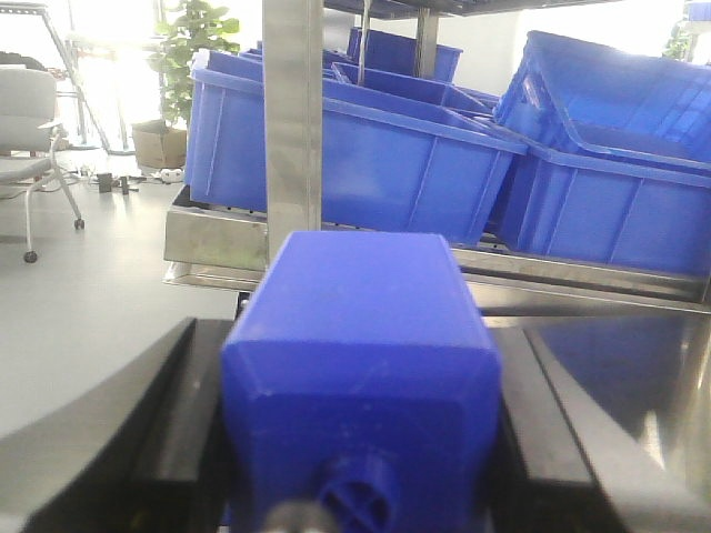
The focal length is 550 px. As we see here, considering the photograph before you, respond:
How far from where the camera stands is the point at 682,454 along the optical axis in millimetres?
487

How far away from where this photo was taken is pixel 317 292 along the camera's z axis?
0.097 metres

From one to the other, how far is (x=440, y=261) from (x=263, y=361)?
0.046 meters

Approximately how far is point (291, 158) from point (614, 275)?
1.625 ft

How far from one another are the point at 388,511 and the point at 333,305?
31mm

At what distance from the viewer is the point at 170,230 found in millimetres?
680

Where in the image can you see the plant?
(194, 44)

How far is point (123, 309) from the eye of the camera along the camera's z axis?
2.095 m

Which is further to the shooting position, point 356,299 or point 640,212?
point 640,212

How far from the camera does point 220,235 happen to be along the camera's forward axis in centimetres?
69.1

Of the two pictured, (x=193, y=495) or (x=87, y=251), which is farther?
(x=87, y=251)

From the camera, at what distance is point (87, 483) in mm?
63

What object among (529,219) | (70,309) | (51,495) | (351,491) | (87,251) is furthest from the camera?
(87,251)

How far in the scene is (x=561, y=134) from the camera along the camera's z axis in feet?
2.491

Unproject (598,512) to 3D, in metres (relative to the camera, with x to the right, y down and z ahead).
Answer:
(0.030, 0.032, 0.064)

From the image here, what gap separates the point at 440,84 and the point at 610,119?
374mm

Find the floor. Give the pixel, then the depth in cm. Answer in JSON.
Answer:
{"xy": [89, 300], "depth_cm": 214.9}

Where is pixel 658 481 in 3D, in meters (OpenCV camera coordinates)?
(0.039, 0.030, 0.068)

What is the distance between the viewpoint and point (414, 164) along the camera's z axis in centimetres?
76.0
